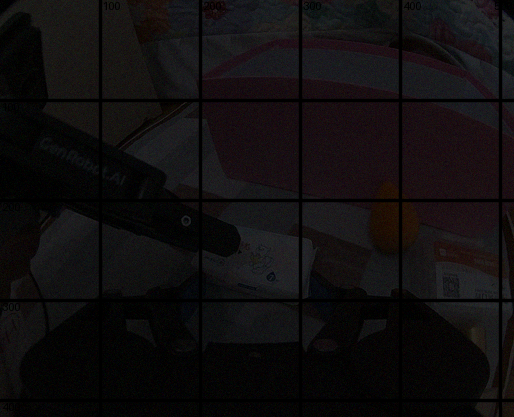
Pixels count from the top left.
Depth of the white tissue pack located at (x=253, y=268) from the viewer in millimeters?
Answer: From the viewpoint of this photo, the white tissue pack located at (x=253, y=268) is 134 millimetres away.
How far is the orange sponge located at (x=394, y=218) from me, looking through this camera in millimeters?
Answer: From the look of it, the orange sponge located at (x=394, y=218) is 146 millimetres from the camera.
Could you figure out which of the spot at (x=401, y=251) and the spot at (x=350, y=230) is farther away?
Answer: Between the spot at (x=401, y=251) and the spot at (x=350, y=230), the one lying at greater depth is the spot at (x=350, y=230).
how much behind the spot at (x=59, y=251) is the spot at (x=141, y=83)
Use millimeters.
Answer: Along the optical axis, the spot at (x=141, y=83) lies beyond the spot at (x=59, y=251) by 135 millimetres.
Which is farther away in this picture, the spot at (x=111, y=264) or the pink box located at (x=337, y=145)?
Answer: Out of the spot at (x=111, y=264) and the pink box located at (x=337, y=145), the one further from the camera is the spot at (x=111, y=264).
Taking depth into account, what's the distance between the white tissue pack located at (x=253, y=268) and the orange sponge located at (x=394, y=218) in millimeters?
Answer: distance from the white tissue pack located at (x=253, y=268) to the orange sponge located at (x=394, y=218) is roughly 102 millimetres
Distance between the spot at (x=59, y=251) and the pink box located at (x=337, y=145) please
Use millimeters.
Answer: Straight-line distance, the spot at (x=59, y=251) to the pink box located at (x=337, y=145): 307 millimetres.
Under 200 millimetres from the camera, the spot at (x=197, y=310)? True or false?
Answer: True
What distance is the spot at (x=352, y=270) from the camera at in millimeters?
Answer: The camera is separated from the spot at (x=352, y=270) by 163 millimetres.
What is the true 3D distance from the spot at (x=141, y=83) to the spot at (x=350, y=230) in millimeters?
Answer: The real-world distance between the spot at (x=141, y=83) and the spot at (x=350, y=230) is approximately 415 millimetres.
